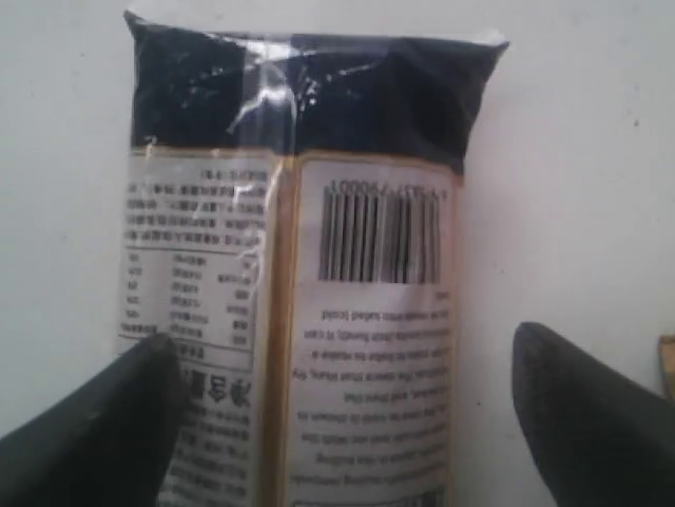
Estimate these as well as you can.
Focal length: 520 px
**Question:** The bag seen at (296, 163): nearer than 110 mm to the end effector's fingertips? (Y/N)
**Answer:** Y.

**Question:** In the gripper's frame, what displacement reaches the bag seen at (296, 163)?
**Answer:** Left 12 mm, up 50 mm and forward 14 mm.

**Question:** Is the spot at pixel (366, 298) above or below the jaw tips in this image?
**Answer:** Above.

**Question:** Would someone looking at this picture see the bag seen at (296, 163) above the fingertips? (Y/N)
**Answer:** Y.

